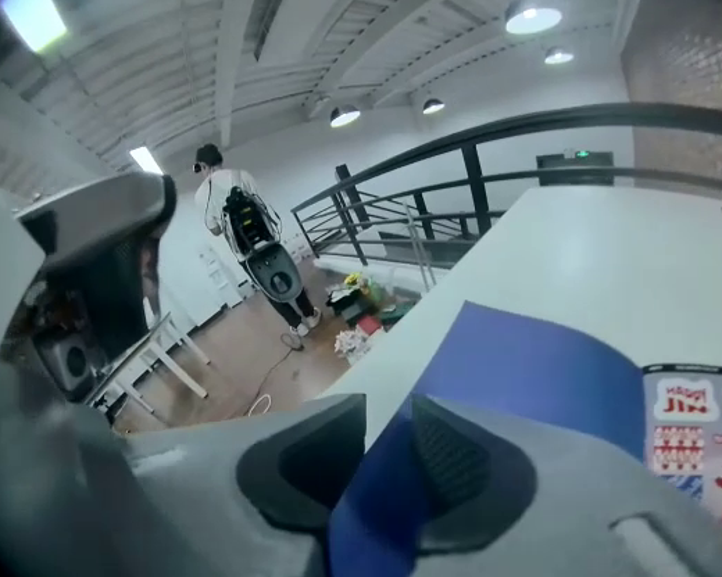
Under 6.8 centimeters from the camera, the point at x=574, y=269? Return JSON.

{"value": false}

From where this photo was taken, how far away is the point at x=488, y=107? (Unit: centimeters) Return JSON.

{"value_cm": 370.5}

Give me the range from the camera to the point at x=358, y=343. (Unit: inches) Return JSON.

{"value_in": 48.4}

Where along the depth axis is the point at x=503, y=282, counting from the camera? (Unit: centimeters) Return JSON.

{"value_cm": 20.5}

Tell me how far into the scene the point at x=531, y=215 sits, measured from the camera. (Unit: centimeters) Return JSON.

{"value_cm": 30.2}

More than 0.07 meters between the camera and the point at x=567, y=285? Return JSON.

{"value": true}

